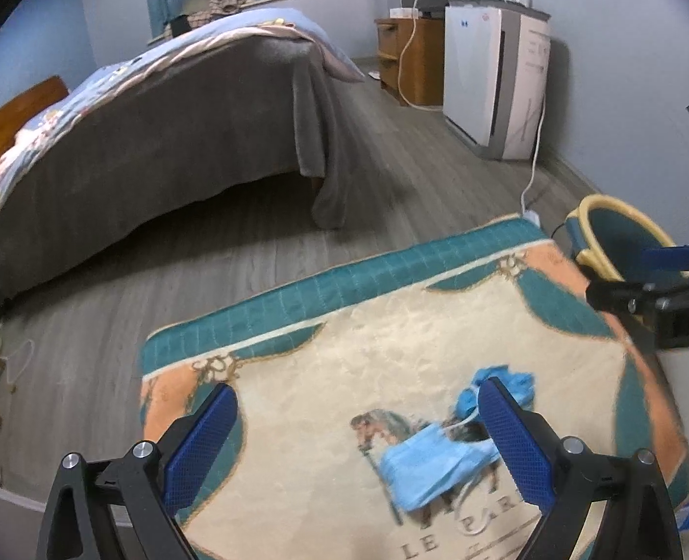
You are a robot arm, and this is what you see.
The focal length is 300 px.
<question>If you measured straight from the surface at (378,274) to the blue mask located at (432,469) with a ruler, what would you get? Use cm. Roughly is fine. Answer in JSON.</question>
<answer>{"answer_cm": 19}</answer>
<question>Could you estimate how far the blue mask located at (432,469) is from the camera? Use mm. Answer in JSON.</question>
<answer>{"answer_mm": 168}</answer>
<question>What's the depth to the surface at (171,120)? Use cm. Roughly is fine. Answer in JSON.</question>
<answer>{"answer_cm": 53}</answer>
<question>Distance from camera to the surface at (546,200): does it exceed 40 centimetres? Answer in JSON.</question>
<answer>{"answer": true}</answer>
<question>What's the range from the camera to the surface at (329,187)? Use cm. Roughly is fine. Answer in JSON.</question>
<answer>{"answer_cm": 69}</answer>
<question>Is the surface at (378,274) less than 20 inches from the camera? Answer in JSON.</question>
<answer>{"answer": true}</answer>
